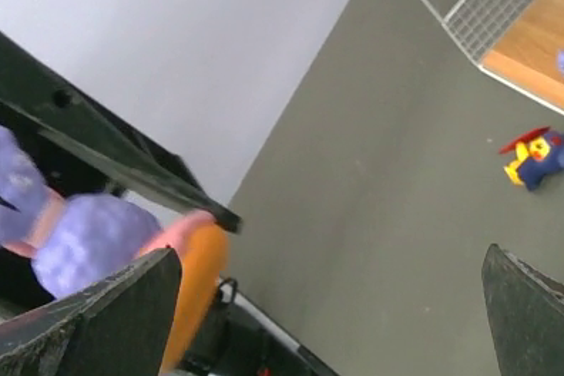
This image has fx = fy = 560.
### Along the approach direction, how far must the gripper still advance to reach the purple bunny near (80, 237) (centimetres)?
That'd be 1.3 centimetres.

### Can you confirm the purple bunny near (80, 237) lies to the right of the end effector? True or false?
False

